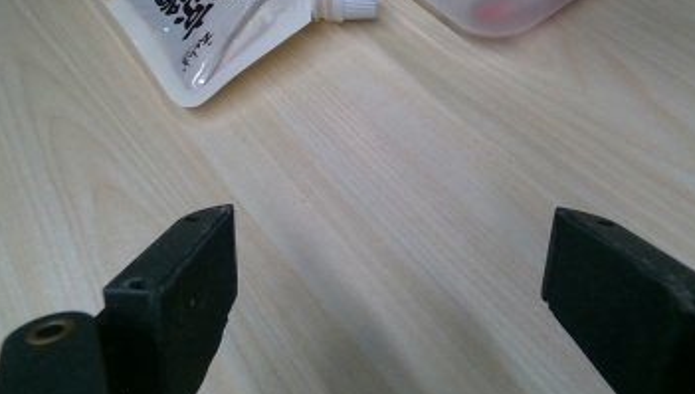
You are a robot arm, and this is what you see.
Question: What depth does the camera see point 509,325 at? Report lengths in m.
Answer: It's roughly 0.128 m from the lens.

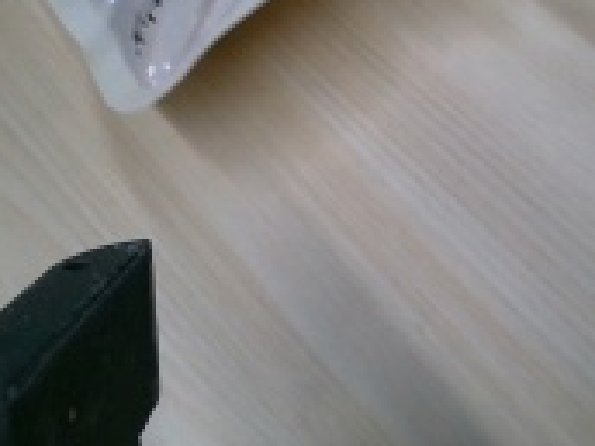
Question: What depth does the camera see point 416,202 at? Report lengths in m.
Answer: It's roughly 0.149 m from the lens.

